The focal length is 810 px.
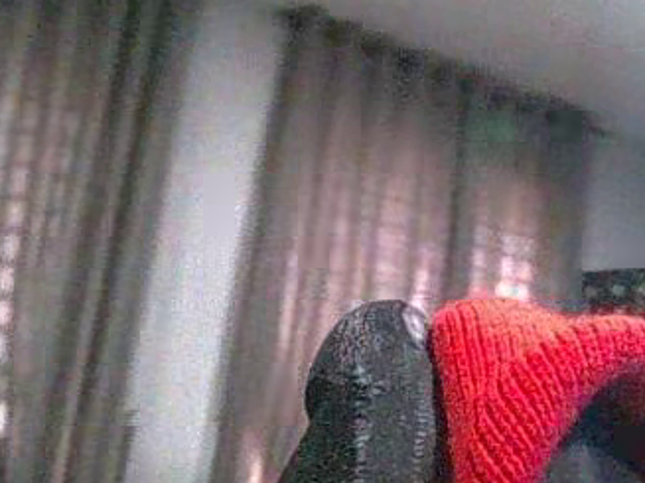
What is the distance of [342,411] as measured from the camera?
2.62 inches

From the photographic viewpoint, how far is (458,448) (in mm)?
62

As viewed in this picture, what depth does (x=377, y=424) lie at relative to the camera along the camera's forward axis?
0.063 m

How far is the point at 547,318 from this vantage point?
71mm

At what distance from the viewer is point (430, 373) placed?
0.071 m
